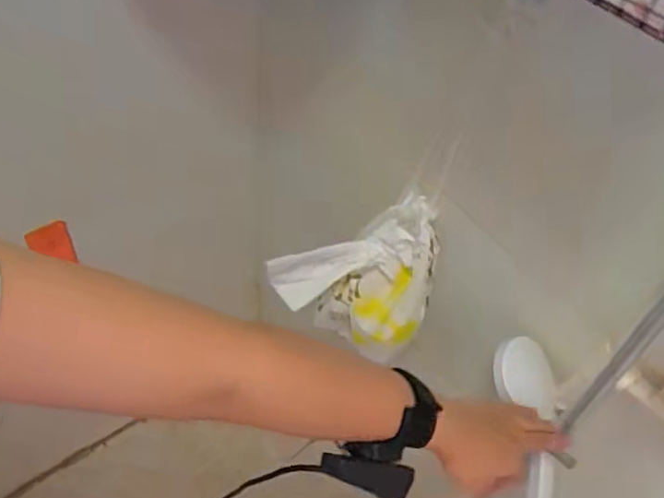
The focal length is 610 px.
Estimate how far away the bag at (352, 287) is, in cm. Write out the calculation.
Opposite edges: (270, 286), (435, 205)
Physical size ≈ 22.0 cm
Size in the image = √((435 - 270)² + (286 - 205)²) = 184 px
Distance from the camera = focal length × physical size / size in the image = 610 × 22.0 / 184 = 72.9 cm
